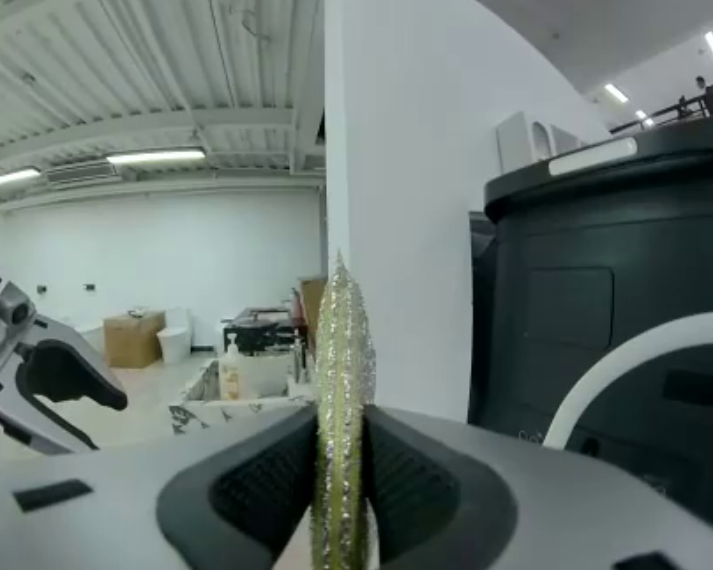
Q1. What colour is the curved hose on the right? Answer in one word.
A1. White

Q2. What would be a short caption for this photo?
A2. Gripper holding a sparkly scrubber

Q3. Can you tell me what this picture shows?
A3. A gripper holds up a glittery yellow-green and silver pad in a white-walled room, with a sink and soap bottle behind it and a large dark container on the right.

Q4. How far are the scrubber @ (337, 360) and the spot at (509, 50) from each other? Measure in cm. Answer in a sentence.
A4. The direct distance between the scrubber @ (337, 360) and the spot at (509, 50) works out to 298.3 cm.

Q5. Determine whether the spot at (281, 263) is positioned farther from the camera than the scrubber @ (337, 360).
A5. yes

